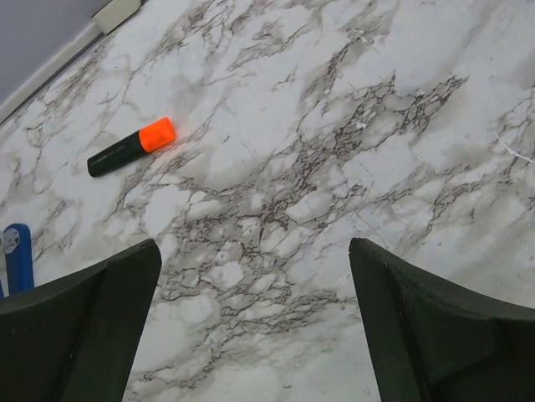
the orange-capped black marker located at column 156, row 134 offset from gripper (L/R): 106 millimeters to the left
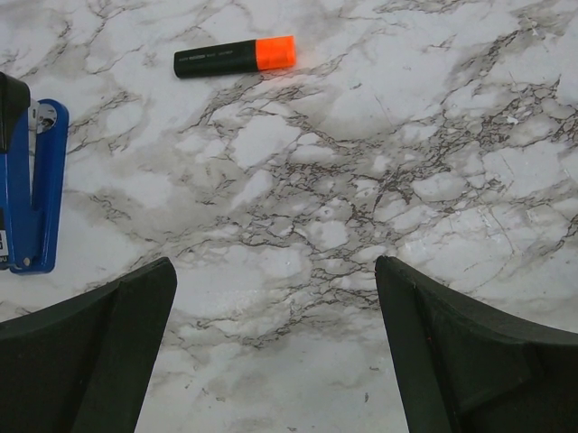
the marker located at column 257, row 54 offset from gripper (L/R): 20 millimeters to the left
